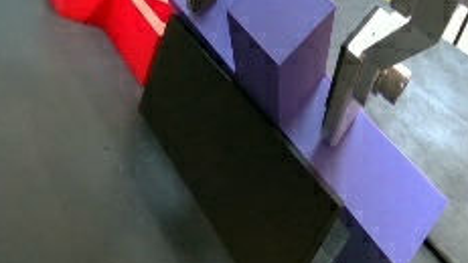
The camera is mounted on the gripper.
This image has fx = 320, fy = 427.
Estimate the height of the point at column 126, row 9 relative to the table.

Relative to the table, the height of the point at column 126, row 9 is 23 mm.

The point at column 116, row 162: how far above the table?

Relative to the table, the height of the point at column 116, row 162 is 0 mm.

